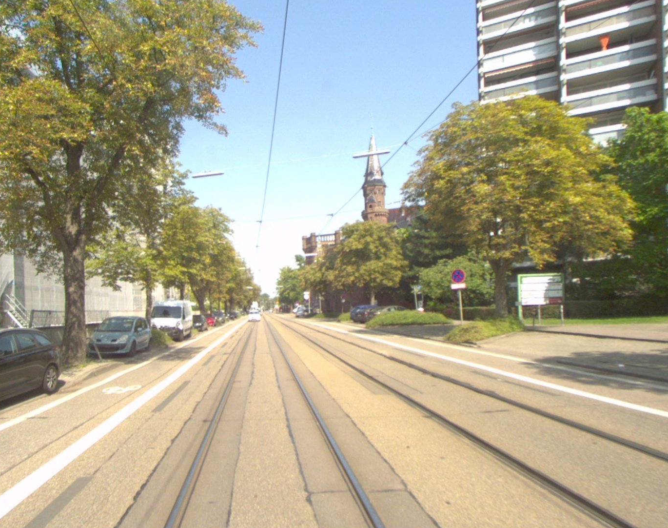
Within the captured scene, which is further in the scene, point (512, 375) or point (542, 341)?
point (542, 341)

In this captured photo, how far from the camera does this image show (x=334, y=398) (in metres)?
7.98

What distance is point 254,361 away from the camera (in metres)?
13.5

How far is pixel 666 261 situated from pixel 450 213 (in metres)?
13.6

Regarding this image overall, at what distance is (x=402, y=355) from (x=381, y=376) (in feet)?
15.0

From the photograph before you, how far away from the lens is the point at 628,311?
95.4 feet

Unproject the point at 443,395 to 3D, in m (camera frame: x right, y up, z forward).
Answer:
(1.88, -2.41, 8.27)

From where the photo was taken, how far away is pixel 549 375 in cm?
1072

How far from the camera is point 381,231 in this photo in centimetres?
4689

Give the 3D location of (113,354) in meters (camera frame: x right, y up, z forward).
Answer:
(-8.13, -3.28, 14.91)

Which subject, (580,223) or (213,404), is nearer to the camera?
(213,404)

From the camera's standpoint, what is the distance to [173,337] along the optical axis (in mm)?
23443

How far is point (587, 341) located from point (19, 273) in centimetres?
3302

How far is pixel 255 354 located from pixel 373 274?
1164 inches

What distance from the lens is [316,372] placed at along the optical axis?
36.7 ft

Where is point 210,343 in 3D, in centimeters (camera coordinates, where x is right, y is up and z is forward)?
(-653, -412, 2190)

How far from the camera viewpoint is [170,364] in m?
13.8

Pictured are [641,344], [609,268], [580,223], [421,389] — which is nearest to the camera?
[421,389]

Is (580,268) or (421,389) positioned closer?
(421,389)

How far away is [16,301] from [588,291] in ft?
127

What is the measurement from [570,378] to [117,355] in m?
13.8

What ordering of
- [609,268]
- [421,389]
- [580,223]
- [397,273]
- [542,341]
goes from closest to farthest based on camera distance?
[421,389]
[542,341]
[580,223]
[609,268]
[397,273]

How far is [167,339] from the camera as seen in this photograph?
2155cm
